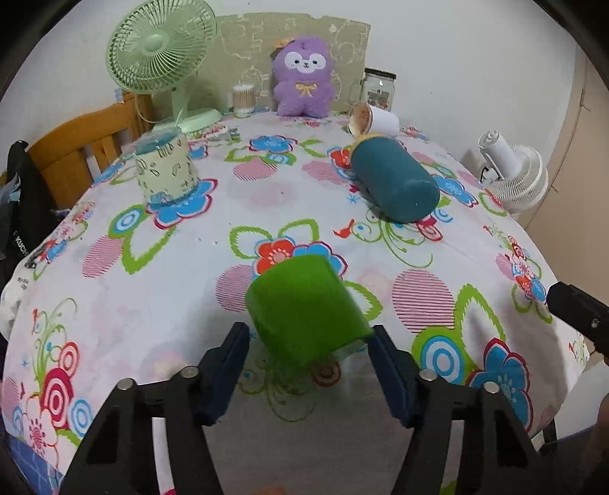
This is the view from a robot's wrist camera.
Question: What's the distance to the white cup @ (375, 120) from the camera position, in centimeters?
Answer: 32.8 cm

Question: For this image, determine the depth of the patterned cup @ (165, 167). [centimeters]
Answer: 18.1 cm

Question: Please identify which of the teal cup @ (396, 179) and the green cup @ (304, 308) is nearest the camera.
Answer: the green cup

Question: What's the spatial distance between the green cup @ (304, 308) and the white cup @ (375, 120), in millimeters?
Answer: 367 mm

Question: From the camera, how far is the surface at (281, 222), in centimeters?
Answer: 20.2 cm

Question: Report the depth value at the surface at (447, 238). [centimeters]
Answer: 20.9 cm

